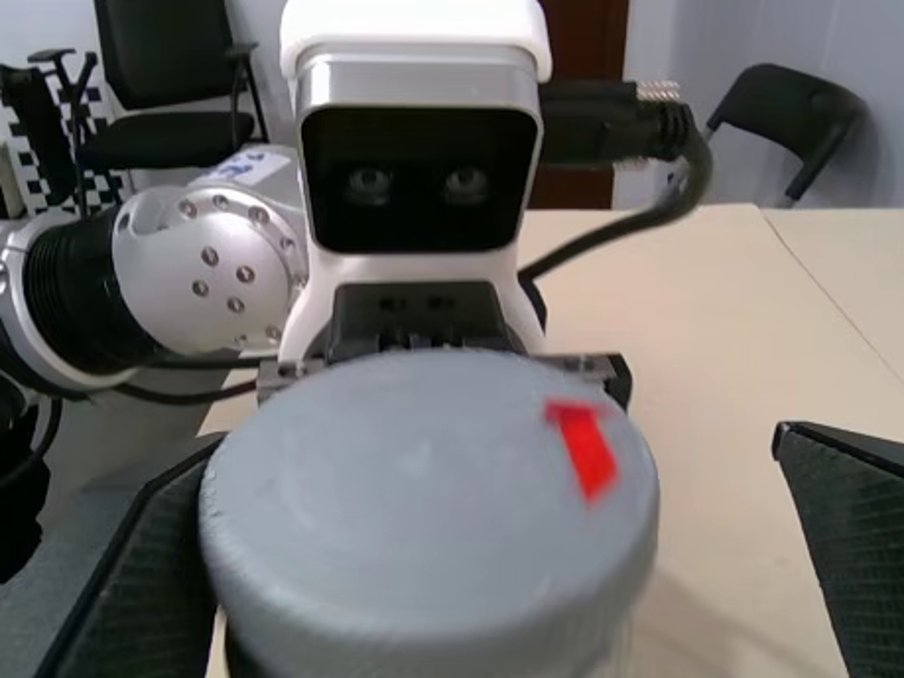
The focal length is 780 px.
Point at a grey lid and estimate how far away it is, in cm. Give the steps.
Position in the image: (404, 542)
Edges: (202, 533), (656, 515)
Apparent size = sqrt((656 - 202)^2 + (533 - 515)^2) = 454 px
True size ≈ 4.7 cm
Depth = focal length * true size / apparent size = 780 * 4.7 / 454 = 8.1 cm
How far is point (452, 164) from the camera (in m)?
0.143
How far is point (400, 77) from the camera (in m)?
0.128
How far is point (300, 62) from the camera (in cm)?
13.0
